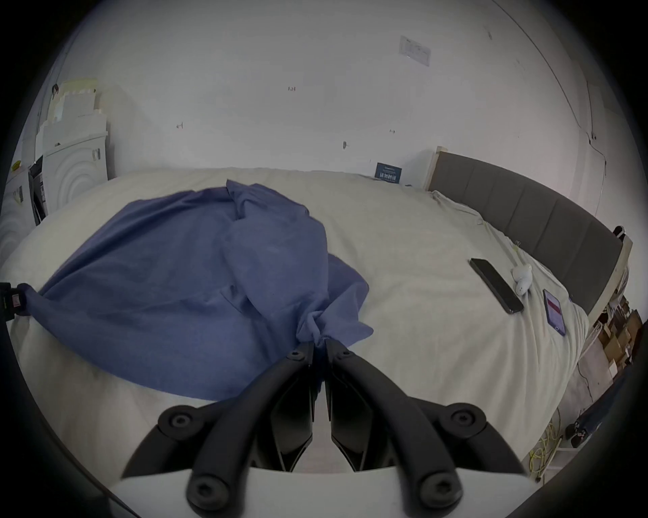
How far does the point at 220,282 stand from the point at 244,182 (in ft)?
1.575

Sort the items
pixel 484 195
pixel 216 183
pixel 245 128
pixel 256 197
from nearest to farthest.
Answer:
1. pixel 256 197
2. pixel 216 183
3. pixel 484 195
4. pixel 245 128

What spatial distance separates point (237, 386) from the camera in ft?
0.400

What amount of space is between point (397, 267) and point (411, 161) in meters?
1.116

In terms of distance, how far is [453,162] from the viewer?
2.755ft

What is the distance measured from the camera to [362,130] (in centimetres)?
93.1

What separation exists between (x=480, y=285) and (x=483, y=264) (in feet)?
0.337

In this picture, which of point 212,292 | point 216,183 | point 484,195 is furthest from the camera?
point 484,195

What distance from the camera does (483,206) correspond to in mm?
653

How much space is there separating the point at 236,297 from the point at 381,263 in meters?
0.211

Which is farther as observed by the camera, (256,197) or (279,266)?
(256,197)

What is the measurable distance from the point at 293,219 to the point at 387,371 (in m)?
0.235

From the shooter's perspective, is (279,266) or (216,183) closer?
(279,266)

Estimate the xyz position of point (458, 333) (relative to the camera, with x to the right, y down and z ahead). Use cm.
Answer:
(16.8, 9.2, 19.2)

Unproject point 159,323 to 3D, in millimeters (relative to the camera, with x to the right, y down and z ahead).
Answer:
(-163, 64, 137)

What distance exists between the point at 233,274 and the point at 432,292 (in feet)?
0.864

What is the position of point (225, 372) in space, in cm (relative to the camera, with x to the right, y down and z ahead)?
(-8.1, 9.3, 12.7)

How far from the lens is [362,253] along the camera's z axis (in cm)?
30.1

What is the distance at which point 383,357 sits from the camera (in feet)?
0.525

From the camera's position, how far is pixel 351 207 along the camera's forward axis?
47.9 centimetres

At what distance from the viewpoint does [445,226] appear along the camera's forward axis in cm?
50.5

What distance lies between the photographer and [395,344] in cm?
17.4

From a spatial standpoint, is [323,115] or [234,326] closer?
[234,326]
